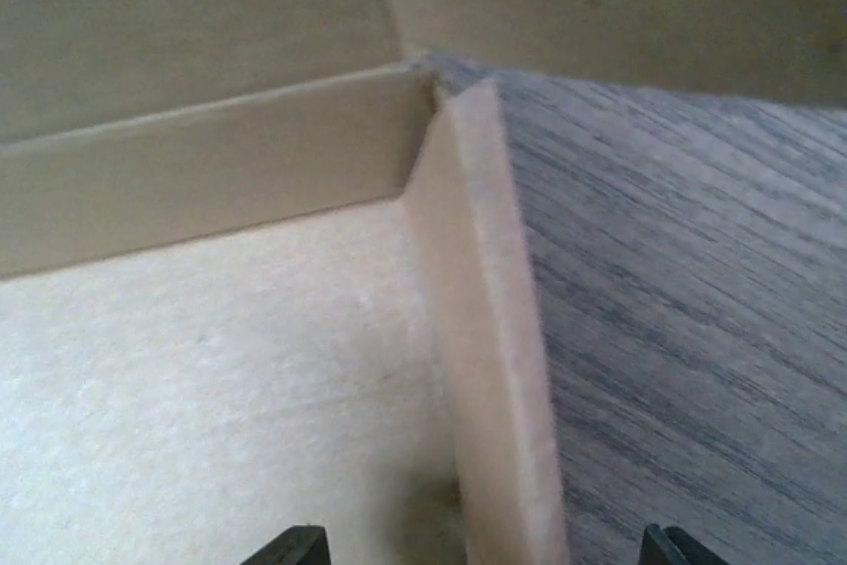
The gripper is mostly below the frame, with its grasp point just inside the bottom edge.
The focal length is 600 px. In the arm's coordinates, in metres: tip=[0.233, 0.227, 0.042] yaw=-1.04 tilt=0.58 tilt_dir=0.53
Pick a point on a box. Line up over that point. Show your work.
Box: at (261, 293)
Spot straight below the gripper: (484, 547)
Error right in the image ≈ -0.049 m
Error up in the image ≈ 0.051 m
Image right, in the arm's axes = (cos(yaw), sin(yaw)) = (cos(-1.04), sin(-1.04)) = (0.506, -0.862)
Image up, in the arm's axes = (-sin(yaw), cos(yaw)) = (0.862, 0.506)
Move = error right · image right + error up · image up = -0.049 · (0.506, -0.862) + 0.051 · (0.862, 0.506) = (0.019, 0.068) m
New position = tip + move = (0.233, 0.227) + (0.019, 0.068) = (0.252, 0.295) m
Length of the move = √(0.019² + 0.068²) = 0.071 m
Lined up before moving (within 0.02 m)? 0.071 ≥ 0.02, so no
